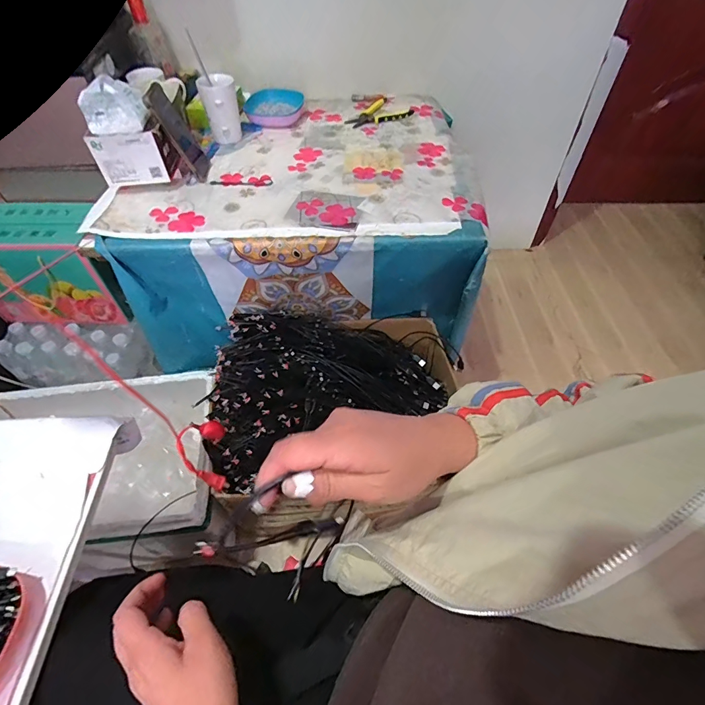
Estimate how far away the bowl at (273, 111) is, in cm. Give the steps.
Edges: (242, 108), (303, 108)
Real span: about 15.0 cm
Apparent span = 303 - 242 = 61 px
Focal length: about 400 px
Depth = focal length * real span / apparent span = 400 * 15.0 / 61 = 98.4 cm
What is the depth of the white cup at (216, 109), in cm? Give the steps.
Edges: (213, 73), (230, 144)
Real span: about 16.2 cm
Apparent span = sqrt((230 - 213)^2 + (144 - 73)^2) = 73 px
Depth = focal length * real span / apparent span = 400 * 16.2 / 73 = 88.8 cm
